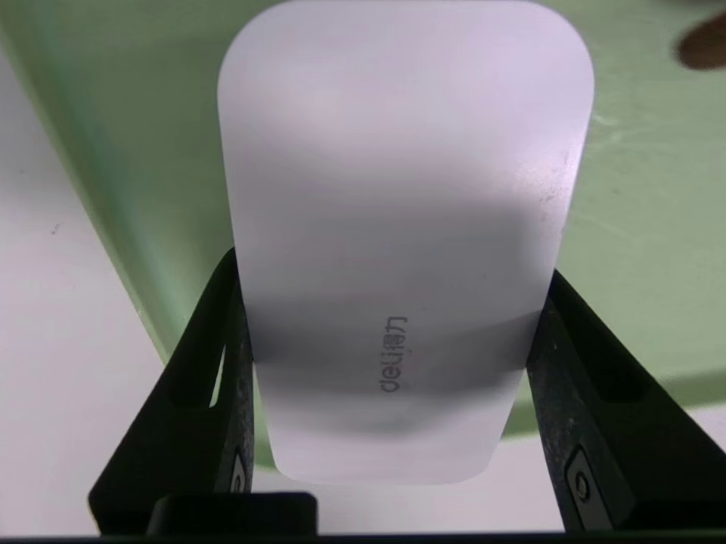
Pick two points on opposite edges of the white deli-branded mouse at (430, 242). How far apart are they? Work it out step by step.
Actual span ≈ 6.8 cm
Edge pixels: (234, 242), (560, 242)
Apparent span = 560 - 234 = 326 px
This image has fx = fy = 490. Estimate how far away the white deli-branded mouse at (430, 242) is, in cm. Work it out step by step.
Distance = focal length · actual span / apparent span = 490 · 6.8 / 326 = 10.2 cm
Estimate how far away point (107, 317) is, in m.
0.17
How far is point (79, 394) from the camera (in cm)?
19.2
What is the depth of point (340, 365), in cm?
12.2
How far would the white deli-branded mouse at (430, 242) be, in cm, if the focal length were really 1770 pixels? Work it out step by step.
Distance = focal length · actual span / apparent span = 1770 · 6.8 / 326 = 36.9 cm
